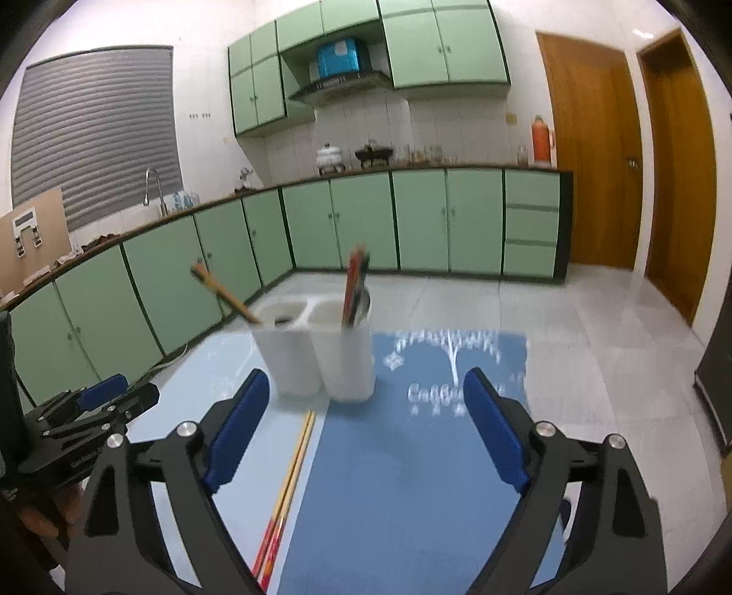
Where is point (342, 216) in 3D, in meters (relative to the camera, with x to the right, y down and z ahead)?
(-0.183, -0.613, 2.009)

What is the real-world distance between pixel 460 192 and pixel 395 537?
1.763 metres

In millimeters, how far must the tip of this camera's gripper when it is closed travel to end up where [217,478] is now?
83

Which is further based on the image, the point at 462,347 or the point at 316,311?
the point at 462,347

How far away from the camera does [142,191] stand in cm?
142.3

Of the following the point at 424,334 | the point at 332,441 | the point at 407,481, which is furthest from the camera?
the point at 424,334

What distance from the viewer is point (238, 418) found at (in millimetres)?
83

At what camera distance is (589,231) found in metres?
1.758

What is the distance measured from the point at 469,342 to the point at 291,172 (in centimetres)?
269.8

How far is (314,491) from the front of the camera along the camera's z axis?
9.32 inches

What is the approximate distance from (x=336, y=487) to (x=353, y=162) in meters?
2.498

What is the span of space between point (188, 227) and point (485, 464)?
1.711 meters

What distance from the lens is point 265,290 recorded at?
6.832 feet

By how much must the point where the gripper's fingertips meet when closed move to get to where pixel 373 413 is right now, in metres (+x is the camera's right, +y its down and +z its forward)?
(0.006, 0.106, 0.201)

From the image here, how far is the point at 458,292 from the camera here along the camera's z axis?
1713 mm

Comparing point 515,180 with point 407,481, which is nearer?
point 407,481

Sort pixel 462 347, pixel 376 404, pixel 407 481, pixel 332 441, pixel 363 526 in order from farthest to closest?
1. pixel 462 347
2. pixel 376 404
3. pixel 332 441
4. pixel 407 481
5. pixel 363 526

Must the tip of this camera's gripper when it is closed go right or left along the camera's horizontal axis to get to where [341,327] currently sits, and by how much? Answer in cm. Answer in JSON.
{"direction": "left", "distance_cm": 2.8}

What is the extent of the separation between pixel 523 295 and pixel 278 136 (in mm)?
2650

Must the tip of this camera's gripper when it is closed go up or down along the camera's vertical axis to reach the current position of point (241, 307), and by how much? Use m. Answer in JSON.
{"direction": "up", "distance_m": 0.027}

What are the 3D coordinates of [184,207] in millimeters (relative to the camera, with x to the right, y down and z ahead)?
(-1419, -715, 1755)

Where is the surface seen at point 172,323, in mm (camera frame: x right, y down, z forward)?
(-1116, 135, 1327)

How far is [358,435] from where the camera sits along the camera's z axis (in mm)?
303

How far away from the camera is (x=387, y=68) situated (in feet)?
5.838

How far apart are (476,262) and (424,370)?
5.141 ft

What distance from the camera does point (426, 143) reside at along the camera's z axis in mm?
1996

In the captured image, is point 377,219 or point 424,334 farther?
point 377,219
